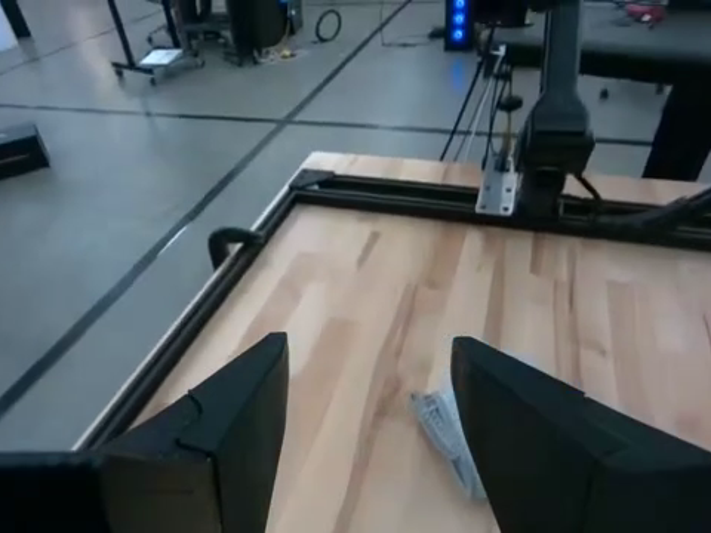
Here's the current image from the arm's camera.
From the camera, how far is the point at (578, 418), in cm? Approximately 6.9 cm
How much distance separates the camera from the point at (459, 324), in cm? Approximately 55.4 cm
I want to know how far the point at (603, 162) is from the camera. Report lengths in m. Approximately 2.452 m
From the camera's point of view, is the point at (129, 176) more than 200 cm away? Yep
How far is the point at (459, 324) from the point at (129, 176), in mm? Approximately 2555 mm
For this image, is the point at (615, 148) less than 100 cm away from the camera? Nope
